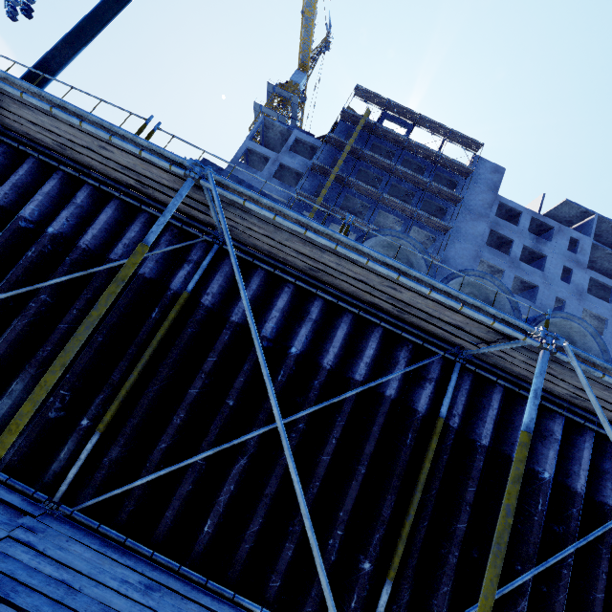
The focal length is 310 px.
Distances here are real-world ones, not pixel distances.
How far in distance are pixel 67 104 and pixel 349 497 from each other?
18.4 ft

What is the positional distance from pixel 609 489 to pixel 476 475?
6.65 ft

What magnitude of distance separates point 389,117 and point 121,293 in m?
41.1

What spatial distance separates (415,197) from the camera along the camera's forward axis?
111 feet

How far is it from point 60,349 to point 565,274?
4640cm

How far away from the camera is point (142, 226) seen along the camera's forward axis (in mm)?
4699

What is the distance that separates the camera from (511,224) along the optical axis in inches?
1353

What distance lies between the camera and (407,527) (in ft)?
12.6

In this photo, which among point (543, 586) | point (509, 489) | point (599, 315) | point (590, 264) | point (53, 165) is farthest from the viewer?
point (590, 264)

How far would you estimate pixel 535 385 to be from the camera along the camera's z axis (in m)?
2.96

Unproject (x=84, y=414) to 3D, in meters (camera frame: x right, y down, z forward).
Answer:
(-2.87, 1.41, 3.97)

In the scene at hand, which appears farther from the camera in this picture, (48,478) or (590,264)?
(590,264)

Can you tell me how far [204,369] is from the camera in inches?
167

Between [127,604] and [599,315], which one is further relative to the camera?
[599,315]

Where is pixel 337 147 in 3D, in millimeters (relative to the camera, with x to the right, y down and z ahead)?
(3472, -17681, 34188)

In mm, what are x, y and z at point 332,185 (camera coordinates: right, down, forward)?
(2860, -13156, 33281)

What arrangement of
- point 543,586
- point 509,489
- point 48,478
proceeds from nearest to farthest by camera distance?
point 509,489, point 48,478, point 543,586

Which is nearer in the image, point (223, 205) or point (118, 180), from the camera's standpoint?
point (223, 205)

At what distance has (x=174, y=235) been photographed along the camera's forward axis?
4.71 meters

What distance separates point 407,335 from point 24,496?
5192 millimetres

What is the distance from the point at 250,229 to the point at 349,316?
75.4 inches

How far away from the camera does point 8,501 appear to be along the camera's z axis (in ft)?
10.8

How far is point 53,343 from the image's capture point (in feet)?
13.5
